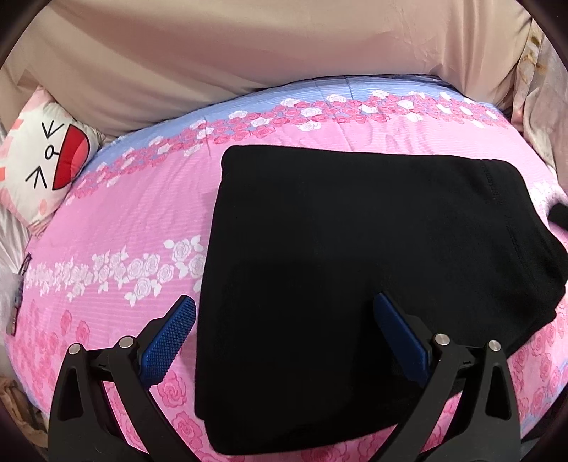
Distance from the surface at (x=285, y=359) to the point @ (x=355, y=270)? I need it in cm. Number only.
6.5
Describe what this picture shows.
A dark piece of folded cloth lies on a pink rose-patterned sheet, with black gripper fingers with blue pads reaching in from the bottom and a pale curtain behind.
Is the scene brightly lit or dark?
Brightly lit
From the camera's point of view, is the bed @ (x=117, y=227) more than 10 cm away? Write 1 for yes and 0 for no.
1
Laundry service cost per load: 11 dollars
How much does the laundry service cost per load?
11 dollars
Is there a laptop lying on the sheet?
No, there is no laptop on the sheet.
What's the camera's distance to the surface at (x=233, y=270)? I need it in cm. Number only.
13.5
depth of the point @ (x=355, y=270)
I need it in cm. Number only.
12.4
